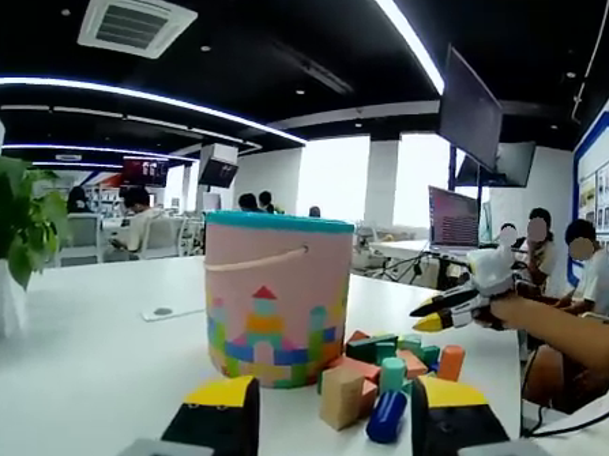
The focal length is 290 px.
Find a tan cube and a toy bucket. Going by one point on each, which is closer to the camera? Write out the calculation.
Tan cube: pixel (341, 381), depth ≈ 24.4 cm
Toy bucket: pixel (277, 268), depth ≈ 29.4 cm
Comparison: 24.4 < 29.4
Closer to the camera: tan cube
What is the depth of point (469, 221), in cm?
114.0
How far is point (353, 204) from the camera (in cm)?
535.9
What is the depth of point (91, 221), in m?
1.849
